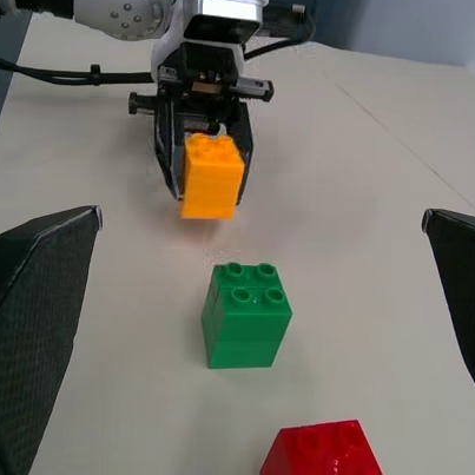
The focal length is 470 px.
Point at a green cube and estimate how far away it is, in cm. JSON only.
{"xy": [246, 315], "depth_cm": 19.4}
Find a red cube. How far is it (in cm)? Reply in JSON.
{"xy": [336, 448], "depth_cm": 15.1}
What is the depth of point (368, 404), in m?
0.21
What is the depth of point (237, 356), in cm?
20.8
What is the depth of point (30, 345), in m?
0.07
